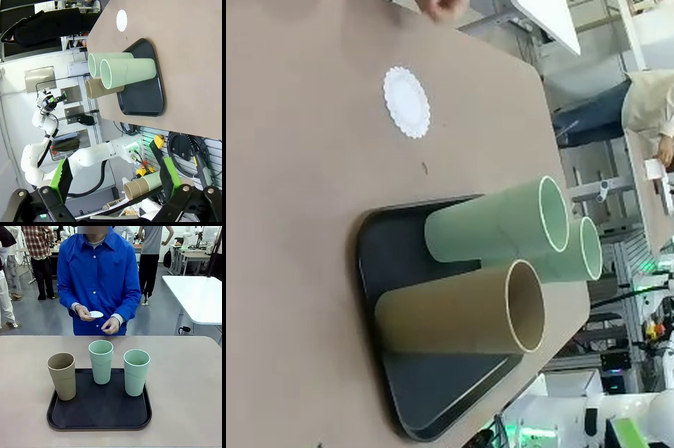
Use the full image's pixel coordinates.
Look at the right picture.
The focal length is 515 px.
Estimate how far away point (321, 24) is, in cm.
51.4
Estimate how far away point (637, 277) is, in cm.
249.2
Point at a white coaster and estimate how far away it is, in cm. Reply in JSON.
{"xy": [406, 101], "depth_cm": 63.8}
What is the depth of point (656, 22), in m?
3.613
